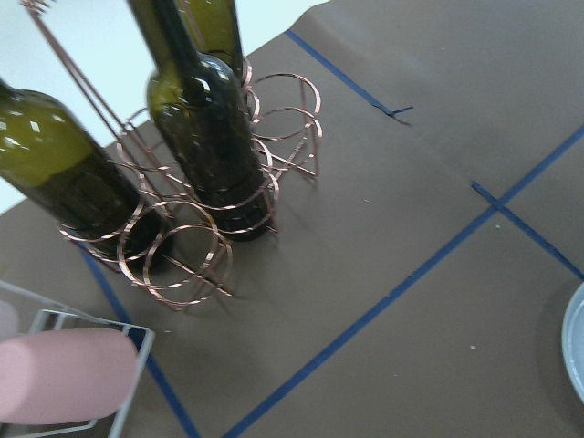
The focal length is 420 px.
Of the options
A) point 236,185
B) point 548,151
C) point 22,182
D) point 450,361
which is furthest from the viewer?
point 548,151

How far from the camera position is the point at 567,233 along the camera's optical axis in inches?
18.32

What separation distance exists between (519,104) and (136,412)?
573 mm

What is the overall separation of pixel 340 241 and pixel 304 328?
0.347 feet

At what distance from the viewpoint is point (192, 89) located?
0.987ft

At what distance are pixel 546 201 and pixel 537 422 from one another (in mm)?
237

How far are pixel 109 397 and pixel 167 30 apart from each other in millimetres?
291

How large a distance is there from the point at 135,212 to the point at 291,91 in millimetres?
277

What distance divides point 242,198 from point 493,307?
0.281 m

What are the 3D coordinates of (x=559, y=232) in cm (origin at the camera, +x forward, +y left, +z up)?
(46.6, -29.4, -1.2)

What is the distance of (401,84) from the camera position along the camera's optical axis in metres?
0.569

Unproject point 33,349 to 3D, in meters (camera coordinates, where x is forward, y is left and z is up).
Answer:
(0.303, 0.186, -0.091)

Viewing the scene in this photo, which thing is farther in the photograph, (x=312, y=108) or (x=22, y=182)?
(x=312, y=108)

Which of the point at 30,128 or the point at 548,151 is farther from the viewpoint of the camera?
the point at 548,151

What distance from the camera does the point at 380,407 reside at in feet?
1.344

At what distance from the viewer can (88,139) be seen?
0.356 meters

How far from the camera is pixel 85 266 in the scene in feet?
1.629

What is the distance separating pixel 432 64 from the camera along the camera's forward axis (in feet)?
1.899

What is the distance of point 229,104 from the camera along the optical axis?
1.054 feet

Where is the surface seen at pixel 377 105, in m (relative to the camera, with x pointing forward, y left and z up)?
(0.558, -0.112, 0.153)

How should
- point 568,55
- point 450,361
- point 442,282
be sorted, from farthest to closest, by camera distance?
point 568,55
point 442,282
point 450,361

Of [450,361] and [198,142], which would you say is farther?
[450,361]

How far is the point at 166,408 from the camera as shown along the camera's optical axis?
16.73 inches
